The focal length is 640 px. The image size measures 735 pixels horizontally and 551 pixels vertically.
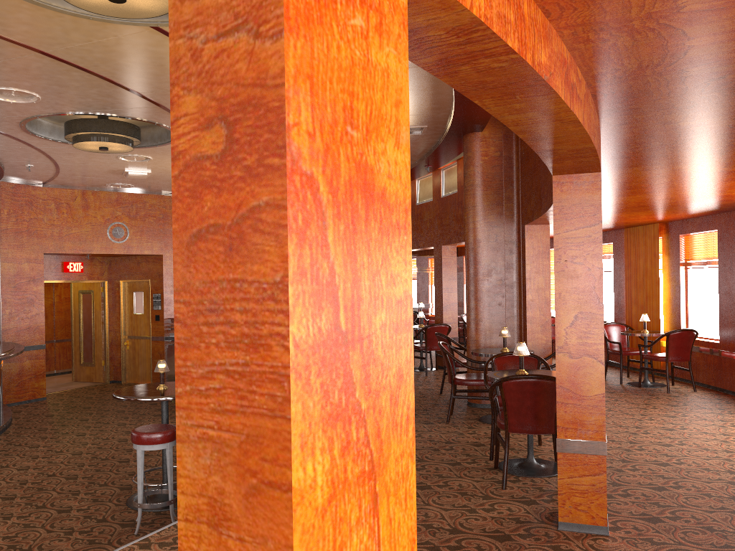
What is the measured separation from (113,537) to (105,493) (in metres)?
1.12

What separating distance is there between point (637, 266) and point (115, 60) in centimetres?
796

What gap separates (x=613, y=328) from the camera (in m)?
9.33

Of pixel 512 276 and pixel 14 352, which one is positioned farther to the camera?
pixel 14 352

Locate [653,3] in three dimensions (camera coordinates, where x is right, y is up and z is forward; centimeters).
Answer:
(84, 82, 186)

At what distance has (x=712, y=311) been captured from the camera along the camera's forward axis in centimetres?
835

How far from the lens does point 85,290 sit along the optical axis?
12.5m

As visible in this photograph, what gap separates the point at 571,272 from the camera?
3650mm

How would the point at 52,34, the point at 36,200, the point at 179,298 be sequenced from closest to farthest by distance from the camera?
1. the point at 179,298
2. the point at 52,34
3. the point at 36,200

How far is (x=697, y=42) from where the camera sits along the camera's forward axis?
85.7 inches

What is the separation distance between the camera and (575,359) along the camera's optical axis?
12.0 feet

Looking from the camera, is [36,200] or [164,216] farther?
[164,216]

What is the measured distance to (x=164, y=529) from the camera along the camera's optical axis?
3.80m

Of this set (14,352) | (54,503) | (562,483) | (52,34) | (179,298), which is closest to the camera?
(179,298)

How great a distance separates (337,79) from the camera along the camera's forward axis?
3.32ft

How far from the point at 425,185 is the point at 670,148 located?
7.34 meters

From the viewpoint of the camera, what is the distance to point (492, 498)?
4229mm

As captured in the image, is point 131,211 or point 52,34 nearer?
point 52,34

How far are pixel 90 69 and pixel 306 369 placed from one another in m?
5.03

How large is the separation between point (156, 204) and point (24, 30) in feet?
24.8

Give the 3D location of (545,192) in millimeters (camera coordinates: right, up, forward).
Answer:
(1581, 813, 5641)

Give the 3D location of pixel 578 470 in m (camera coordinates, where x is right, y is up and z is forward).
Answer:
(1.21, -1.07, 3.65)

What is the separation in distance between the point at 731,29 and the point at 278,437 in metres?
2.03
